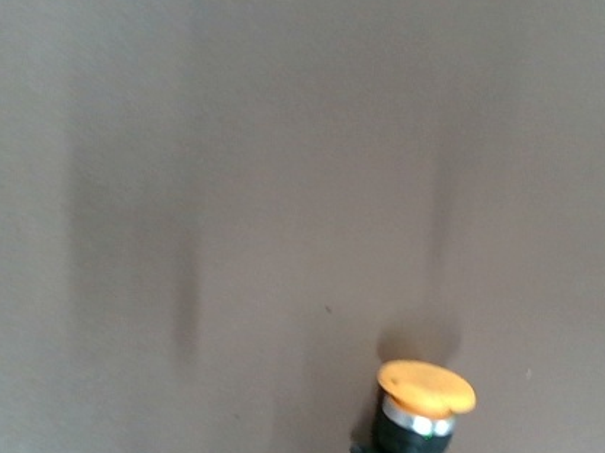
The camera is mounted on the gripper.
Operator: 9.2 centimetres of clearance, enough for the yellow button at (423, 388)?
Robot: Yes.
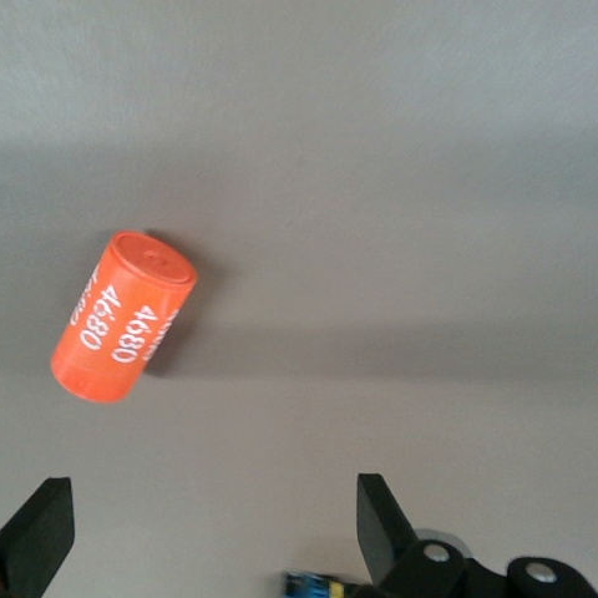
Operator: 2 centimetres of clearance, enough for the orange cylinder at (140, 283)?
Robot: No.
